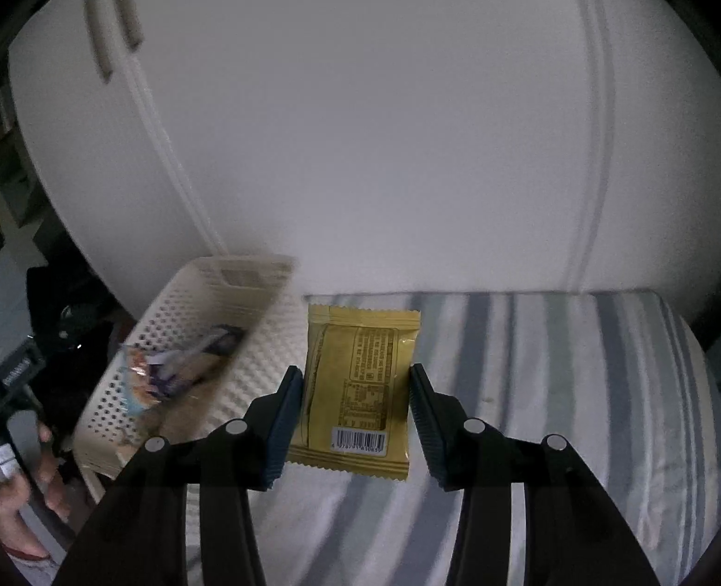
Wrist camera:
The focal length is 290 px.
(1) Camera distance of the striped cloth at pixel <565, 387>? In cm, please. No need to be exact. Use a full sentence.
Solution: The z-distance from the camera to the striped cloth at pixel <565, 387> is 20 centimetres.
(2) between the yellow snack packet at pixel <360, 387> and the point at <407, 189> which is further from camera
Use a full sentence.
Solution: Comparing the point at <407, 189> and the yellow snack packet at pixel <360, 387>, the more distant object is the point at <407, 189>.
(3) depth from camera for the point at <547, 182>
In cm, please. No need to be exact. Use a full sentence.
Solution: In camera coordinates, the point at <547, 182> has a depth of 20 centimetres.
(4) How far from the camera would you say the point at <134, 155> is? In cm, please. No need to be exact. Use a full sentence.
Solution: The distance between the camera and the point at <134, 155> comes out to 24 centimetres.
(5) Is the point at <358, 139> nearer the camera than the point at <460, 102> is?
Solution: No
